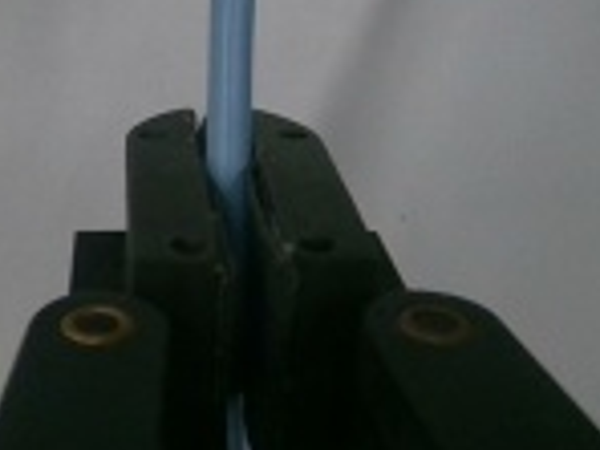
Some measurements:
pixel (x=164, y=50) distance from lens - 5.8in
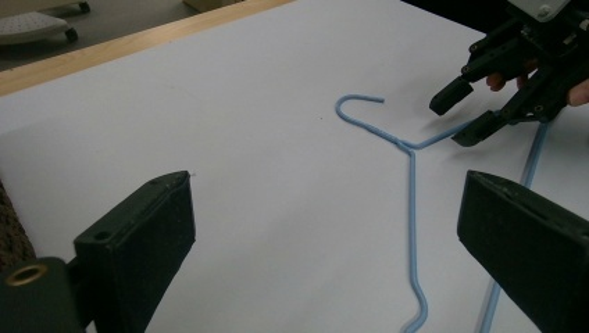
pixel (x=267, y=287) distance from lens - 7.8in
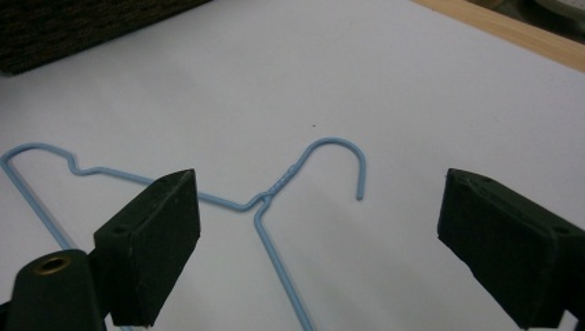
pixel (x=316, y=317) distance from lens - 6.7in
